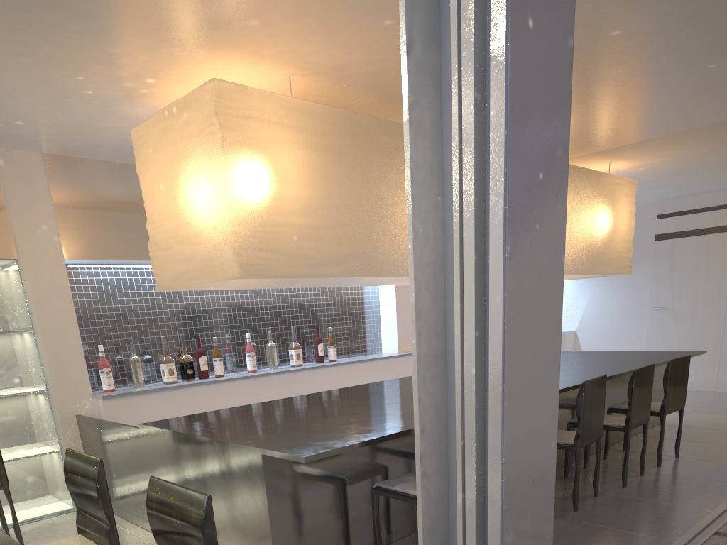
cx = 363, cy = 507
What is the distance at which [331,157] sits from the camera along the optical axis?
155 centimetres

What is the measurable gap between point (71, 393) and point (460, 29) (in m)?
1.90

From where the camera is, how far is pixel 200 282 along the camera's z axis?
154 cm

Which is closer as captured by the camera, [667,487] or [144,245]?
[667,487]

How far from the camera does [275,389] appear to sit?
2.69 meters

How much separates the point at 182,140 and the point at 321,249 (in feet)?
1.36

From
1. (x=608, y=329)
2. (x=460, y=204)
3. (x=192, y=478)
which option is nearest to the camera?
(x=460, y=204)

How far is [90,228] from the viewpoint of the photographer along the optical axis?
2.10 m

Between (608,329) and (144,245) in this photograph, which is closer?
(144,245)

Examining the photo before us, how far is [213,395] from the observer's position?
2.47 metres

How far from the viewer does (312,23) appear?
1210 millimetres

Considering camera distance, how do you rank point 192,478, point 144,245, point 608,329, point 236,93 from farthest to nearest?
point 608,329 → point 144,245 → point 192,478 → point 236,93

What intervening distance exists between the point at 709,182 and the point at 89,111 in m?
3.26

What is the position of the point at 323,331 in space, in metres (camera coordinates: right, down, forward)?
(-0.21, -0.93, 3.08)

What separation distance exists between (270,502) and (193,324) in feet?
4.99

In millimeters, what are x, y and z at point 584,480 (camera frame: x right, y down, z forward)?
(832, -100, 2198)

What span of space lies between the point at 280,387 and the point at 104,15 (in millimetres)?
1626

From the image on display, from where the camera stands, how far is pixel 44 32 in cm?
118

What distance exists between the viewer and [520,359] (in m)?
0.78

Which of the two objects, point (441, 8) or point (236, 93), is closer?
point (441, 8)

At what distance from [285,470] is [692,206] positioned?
3771 mm

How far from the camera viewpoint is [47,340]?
2075 millimetres

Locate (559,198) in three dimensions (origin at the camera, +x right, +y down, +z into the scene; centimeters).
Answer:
(26, -41, 77)
